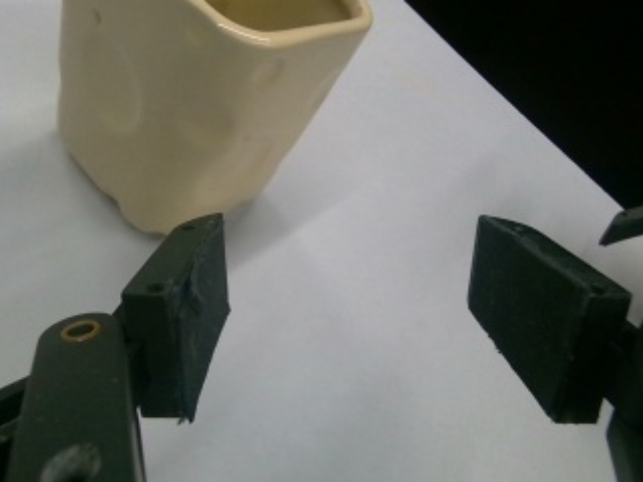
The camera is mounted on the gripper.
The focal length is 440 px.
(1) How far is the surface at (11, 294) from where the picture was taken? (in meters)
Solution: It's about 0.153 m away.
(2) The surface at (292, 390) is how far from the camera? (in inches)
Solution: Looks like 7.4 in.
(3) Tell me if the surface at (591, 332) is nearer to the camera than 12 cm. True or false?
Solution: true
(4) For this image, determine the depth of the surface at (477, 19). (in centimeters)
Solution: Depth: 107.6 cm.
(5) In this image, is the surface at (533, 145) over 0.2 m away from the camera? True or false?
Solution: true
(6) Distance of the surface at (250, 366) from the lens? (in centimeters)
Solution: 18.4 cm, roughly.
